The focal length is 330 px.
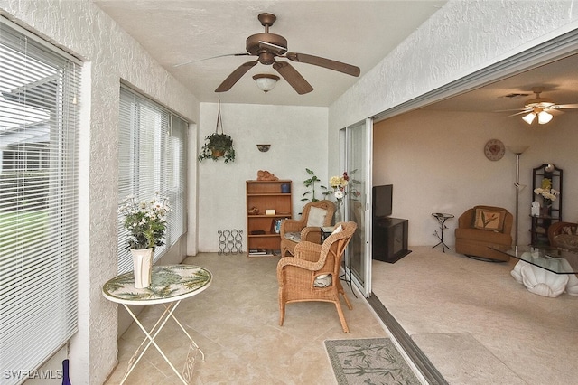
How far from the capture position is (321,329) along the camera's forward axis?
3.01 m

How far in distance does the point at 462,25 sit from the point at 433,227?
15.9ft

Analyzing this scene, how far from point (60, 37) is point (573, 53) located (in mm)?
2508

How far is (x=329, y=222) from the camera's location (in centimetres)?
473

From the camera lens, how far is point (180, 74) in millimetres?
3811

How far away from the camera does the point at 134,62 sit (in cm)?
274

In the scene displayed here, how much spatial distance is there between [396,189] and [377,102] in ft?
10.1

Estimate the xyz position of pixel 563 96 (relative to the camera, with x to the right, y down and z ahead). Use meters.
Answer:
(3.85, -1.35, 4.61)

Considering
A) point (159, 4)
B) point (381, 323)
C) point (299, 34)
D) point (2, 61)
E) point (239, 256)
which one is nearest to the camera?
point (2, 61)

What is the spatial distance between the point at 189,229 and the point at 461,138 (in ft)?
17.0

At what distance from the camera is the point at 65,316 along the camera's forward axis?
1.98 m

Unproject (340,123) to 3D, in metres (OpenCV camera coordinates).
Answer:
(0.76, -1.01, 4.81)

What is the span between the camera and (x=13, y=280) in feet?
5.19

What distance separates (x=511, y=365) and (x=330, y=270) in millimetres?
1539

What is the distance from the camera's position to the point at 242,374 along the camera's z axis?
2.35 metres

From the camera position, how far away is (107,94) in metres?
2.31

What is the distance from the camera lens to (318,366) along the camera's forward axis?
245cm

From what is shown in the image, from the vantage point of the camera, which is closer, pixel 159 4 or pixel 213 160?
pixel 159 4

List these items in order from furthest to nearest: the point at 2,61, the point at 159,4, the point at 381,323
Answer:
the point at 381,323, the point at 159,4, the point at 2,61

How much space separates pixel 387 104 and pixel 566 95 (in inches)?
131

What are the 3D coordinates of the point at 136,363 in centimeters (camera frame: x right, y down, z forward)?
(-111, 124, 238)

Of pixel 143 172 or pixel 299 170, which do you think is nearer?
pixel 143 172

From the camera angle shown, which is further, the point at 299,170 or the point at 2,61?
the point at 299,170
